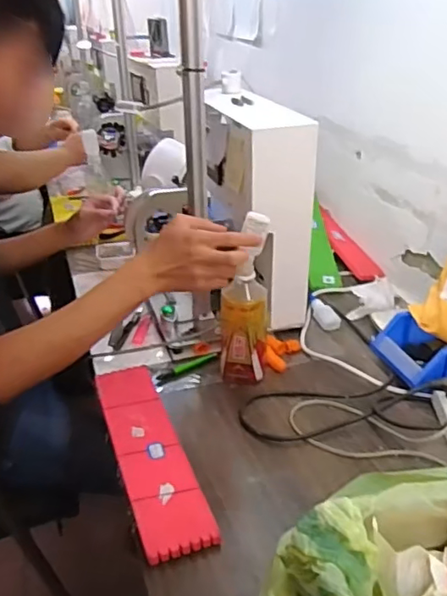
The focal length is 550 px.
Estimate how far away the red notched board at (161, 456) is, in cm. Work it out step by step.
Edge pixels: (124, 370), (186, 556)
Real size ≈ 25.5 cm
Size in the image = √((186 − 124)² + (556 − 370)²) = 196 px
Depth = focal length × real size ÷ size in the image = 550 × 25.5 ÷ 196 = 71.6 cm
